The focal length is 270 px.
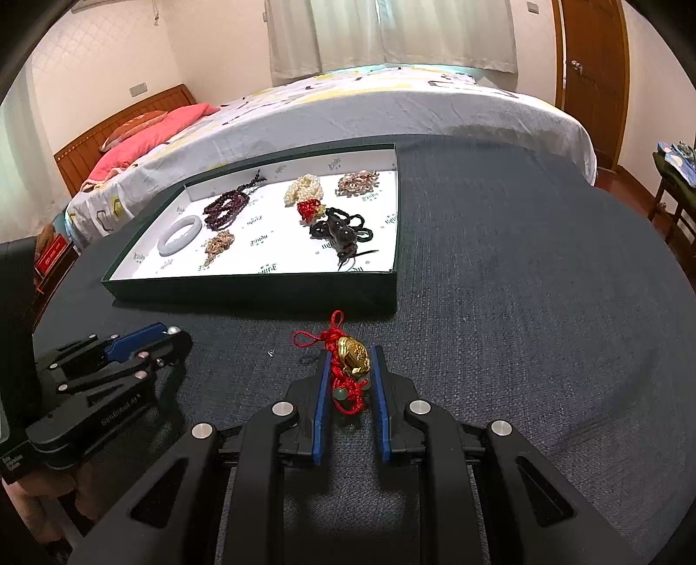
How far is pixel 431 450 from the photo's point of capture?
5.8cm

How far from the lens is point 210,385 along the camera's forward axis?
150 mm

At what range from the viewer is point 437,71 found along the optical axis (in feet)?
3.400

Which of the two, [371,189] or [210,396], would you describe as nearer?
[210,396]

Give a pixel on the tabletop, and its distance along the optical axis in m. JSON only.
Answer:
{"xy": [522, 304], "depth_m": 0.152}

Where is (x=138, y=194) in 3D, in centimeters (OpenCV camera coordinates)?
(-68.0, -30.8, 60.8)

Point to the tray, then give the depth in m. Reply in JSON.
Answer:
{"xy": [260, 291], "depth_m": 0.168}

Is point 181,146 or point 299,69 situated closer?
point 181,146

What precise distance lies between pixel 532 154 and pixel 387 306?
43.1 cm

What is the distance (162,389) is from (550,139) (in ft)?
2.211

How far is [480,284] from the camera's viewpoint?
0.169m

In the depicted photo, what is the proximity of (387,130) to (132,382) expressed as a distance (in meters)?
0.507

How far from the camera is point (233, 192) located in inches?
12.15

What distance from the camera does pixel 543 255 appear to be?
0.176 meters

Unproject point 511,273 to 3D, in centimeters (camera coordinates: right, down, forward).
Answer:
(11.7, -1.3, 17.0)

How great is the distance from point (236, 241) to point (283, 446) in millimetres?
230

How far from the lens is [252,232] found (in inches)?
10.01

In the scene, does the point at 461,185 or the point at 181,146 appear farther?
the point at 181,146

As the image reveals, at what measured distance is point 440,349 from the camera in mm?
144
